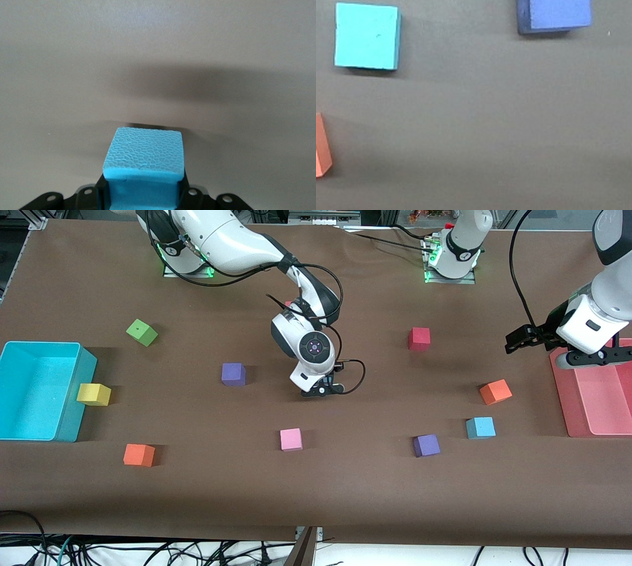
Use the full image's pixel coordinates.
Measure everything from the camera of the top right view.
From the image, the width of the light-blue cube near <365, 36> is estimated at 6 centimetres.
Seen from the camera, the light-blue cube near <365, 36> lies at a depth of 45 centimetres.
